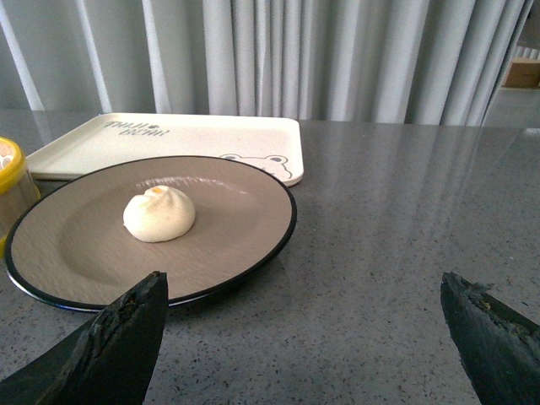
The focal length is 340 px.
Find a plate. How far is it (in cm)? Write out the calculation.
Position in the image: (73, 257)
Edges: (7, 243), (294, 221)
Size in pixels = sqrt((294 - 7)^2 + (243 - 221)^2) = 288 px
Physical size: about 21.1 cm
Distance = focal length * physical size / size in pixels = 340 * 21.1 / 288 = 24.9 cm
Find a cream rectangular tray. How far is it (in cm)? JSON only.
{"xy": [113, 138], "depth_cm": 58.3}
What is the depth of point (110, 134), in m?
0.600
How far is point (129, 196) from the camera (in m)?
0.340
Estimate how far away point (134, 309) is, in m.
0.079
